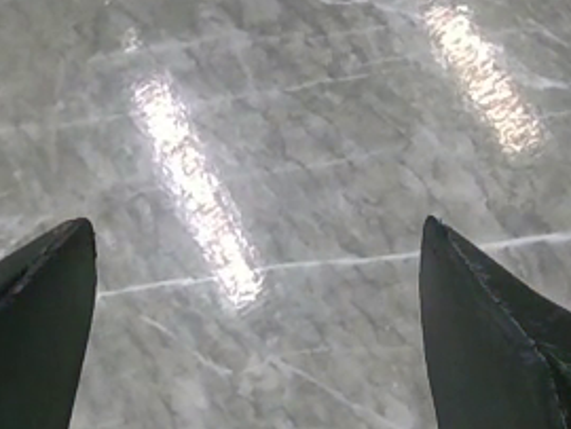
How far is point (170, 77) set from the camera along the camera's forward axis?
0.364m

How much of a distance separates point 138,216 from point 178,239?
2.2 cm

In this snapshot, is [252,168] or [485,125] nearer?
[485,125]

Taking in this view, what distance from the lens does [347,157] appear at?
0.335 meters

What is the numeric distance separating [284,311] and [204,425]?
56 millimetres

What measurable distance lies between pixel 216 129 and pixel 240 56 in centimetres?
3.4

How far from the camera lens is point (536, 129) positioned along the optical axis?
1.033ft

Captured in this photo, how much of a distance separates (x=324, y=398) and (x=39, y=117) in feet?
0.595

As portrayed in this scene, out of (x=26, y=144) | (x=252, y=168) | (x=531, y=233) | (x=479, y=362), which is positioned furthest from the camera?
(x=26, y=144)

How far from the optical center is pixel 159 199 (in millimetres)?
358

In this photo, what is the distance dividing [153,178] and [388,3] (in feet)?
0.409

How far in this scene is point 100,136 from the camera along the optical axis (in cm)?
37.1

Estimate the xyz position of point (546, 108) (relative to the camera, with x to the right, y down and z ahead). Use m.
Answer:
(0.099, -0.040, 0.315)

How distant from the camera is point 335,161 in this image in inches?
13.28

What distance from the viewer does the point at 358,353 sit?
12.82 inches

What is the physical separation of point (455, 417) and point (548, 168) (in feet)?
0.695

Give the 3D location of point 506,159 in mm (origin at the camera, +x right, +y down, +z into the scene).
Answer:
(84, -21, 317)

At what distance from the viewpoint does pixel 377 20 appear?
0.338 metres

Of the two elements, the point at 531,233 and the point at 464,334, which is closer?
the point at 464,334

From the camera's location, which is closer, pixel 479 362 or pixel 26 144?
pixel 479 362

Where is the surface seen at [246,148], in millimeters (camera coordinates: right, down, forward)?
(-16, -28, 349)

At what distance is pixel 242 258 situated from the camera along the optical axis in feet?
1.130

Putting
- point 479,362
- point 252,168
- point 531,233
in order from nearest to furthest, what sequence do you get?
point 479,362
point 531,233
point 252,168
